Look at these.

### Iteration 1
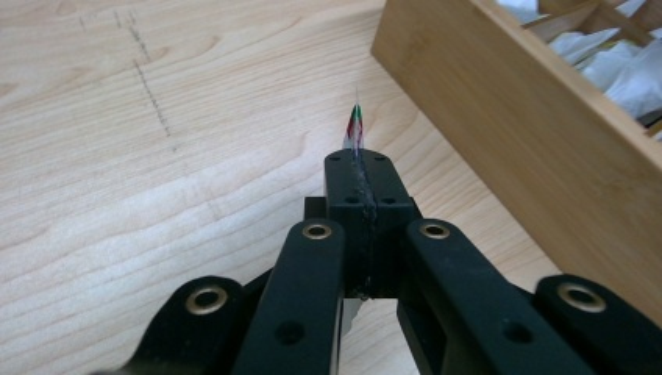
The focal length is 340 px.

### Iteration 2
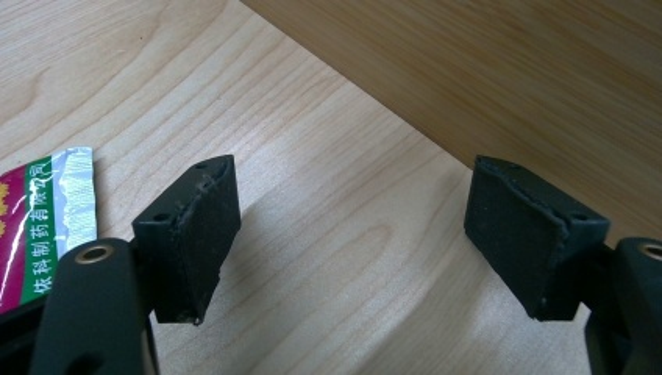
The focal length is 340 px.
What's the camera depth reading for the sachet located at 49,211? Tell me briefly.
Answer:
That's 9.5 cm.
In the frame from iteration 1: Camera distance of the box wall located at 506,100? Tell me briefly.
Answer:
Its depth is about 16.9 cm.
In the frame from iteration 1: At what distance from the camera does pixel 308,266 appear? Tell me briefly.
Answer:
6.7 cm, roughly.
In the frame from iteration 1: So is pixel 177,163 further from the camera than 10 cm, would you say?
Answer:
Yes
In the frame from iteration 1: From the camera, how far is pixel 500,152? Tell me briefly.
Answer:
It's 18.4 cm away.
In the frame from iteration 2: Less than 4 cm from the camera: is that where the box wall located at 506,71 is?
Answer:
No
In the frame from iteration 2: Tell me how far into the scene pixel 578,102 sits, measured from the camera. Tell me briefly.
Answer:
I'd say 7.3 cm.
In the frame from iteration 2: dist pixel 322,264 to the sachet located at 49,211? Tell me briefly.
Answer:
About 7.9 cm apart.
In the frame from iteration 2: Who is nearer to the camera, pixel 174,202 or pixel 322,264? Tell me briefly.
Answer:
I'd say pixel 174,202.
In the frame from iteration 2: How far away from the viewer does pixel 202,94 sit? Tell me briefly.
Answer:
12.3 cm or so.
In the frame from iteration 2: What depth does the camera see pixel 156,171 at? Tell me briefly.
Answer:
11.0 cm, roughly.
